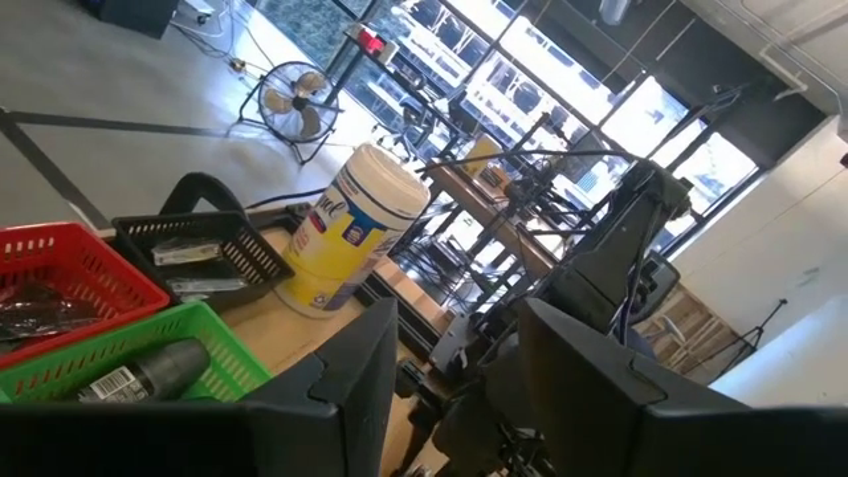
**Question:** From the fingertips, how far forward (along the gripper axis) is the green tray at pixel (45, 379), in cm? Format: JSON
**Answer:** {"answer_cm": 12.4}

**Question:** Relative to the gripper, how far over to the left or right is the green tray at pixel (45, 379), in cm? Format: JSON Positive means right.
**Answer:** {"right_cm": -25.0}

